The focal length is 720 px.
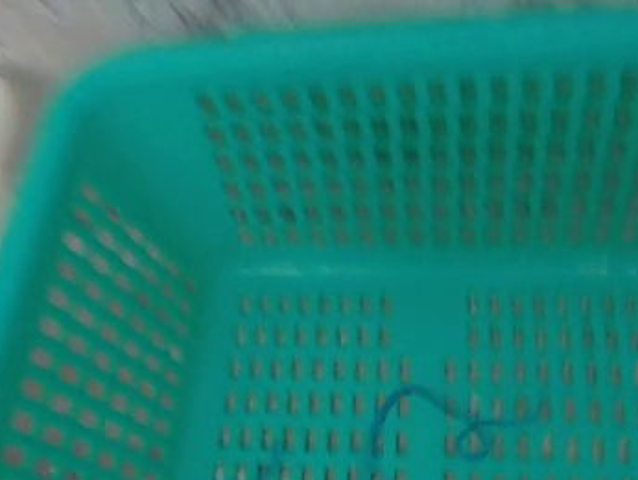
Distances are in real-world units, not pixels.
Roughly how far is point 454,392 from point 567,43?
0.438 ft

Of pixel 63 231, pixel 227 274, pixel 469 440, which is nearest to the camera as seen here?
pixel 63 231

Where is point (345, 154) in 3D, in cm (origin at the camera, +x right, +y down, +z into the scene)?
(1.0, -3.2, 28.1)

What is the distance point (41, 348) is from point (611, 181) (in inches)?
8.36

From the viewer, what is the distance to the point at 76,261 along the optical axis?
0.245m

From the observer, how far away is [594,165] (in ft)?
0.889

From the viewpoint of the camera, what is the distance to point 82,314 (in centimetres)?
24.5

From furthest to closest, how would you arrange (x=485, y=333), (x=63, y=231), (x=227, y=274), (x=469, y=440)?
(x=227, y=274) > (x=485, y=333) > (x=469, y=440) > (x=63, y=231)

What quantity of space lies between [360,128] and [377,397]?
4.17 inches

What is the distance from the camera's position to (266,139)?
279 millimetres

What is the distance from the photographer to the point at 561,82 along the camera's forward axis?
0.248m

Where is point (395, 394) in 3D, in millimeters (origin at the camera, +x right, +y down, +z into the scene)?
(30, 62, 284)

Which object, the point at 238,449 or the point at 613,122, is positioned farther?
the point at 238,449

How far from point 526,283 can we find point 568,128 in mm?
70

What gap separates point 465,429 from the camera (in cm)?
27.2

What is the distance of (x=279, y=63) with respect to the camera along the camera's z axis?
0.255 metres

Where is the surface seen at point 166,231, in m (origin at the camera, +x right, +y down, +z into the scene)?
(-0.062, -0.003, 0.292)

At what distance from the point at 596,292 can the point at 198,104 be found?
0.573ft

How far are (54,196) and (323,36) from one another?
0.106m

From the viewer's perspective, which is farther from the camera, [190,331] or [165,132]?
[190,331]

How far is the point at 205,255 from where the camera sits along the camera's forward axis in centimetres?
31.2

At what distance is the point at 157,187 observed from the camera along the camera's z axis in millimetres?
284
